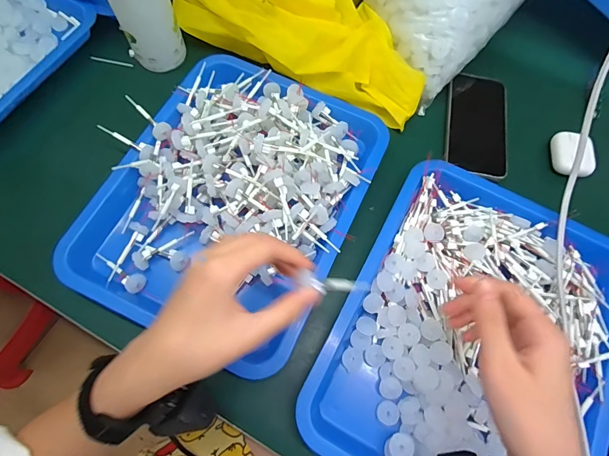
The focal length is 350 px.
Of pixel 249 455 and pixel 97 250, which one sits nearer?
pixel 97 250

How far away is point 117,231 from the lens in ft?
1.32

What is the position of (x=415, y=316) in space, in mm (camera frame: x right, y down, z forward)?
(115, 91, 367)

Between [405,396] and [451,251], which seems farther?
[451,251]

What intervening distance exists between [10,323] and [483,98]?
136.0 cm

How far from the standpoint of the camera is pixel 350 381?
1.172ft

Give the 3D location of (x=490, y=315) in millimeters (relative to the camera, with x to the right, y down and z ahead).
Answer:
(125, 59, 239)

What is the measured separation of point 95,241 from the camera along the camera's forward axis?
0.39m

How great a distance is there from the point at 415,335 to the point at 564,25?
1.811ft

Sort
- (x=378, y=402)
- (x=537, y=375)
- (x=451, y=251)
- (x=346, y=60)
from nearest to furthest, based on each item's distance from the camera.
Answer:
(x=537, y=375)
(x=378, y=402)
(x=451, y=251)
(x=346, y=60)

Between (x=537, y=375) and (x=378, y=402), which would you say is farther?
(x=378, y=402)

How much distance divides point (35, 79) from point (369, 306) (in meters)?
0.50

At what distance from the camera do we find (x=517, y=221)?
1.302ft

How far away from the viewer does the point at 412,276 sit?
0.38 meters

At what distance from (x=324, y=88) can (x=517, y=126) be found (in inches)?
10.51

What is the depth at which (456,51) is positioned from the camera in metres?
0.44

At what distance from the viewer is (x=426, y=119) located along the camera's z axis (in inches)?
18.65

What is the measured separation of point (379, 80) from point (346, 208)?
0.18m

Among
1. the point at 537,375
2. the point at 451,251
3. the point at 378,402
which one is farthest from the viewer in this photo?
the point at 451,251

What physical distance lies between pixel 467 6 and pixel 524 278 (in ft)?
1.04

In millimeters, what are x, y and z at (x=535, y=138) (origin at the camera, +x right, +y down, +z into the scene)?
(305, -118, 468)

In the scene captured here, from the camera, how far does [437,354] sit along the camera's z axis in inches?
13.69

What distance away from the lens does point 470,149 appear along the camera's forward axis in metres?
0.48
